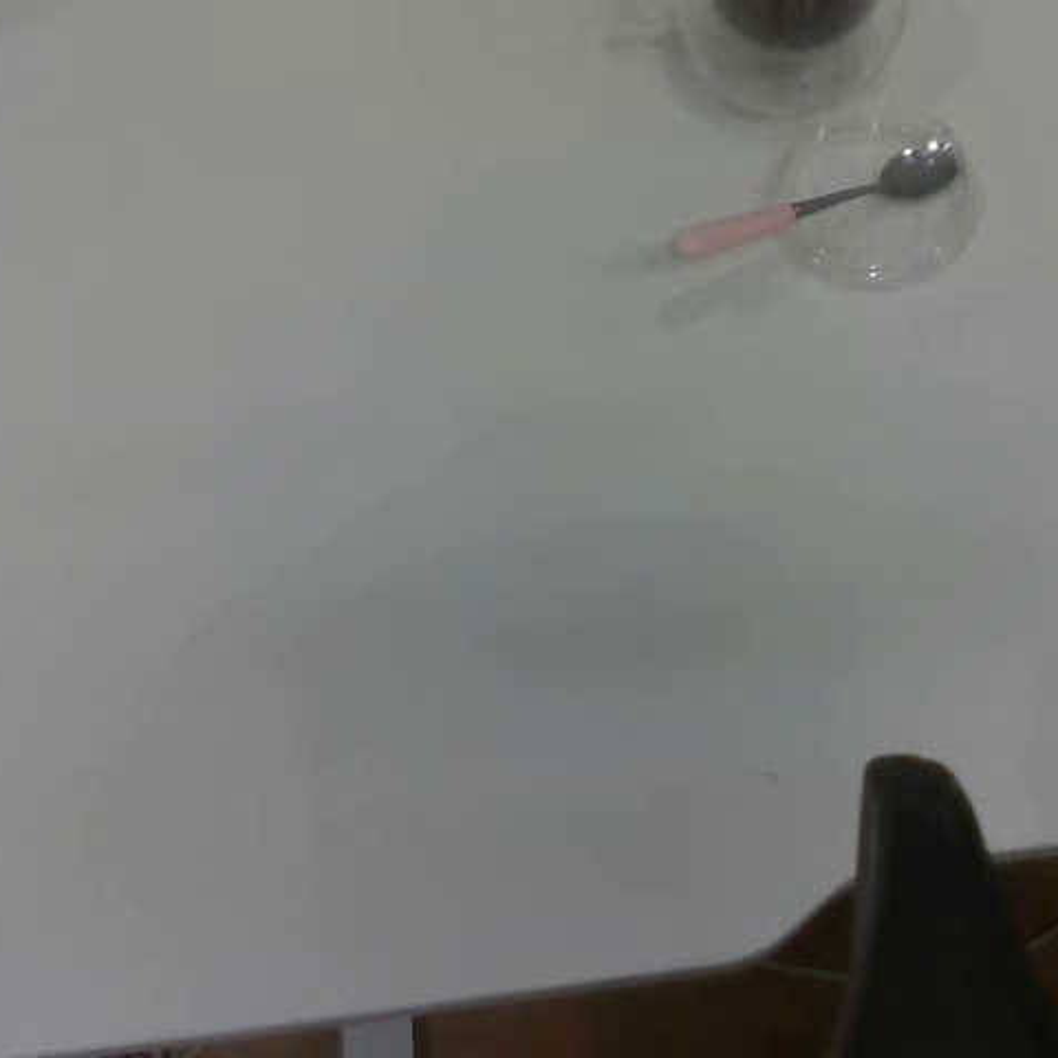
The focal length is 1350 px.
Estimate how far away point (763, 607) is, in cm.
50.4
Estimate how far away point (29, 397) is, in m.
0.551
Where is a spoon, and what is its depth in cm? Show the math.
Pixel: (924, 170)
Edges: (674, 253), (956, 159)
Span in the image = sqrt((956 - 674)^2 + (253 - 159)^2) = 297 px
Real span: about 13.0 cm
Distance from the camera = focal length * real span / span in the image = 1350 * 13.0 / 297 = 59.1 cm
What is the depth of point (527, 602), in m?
0.507
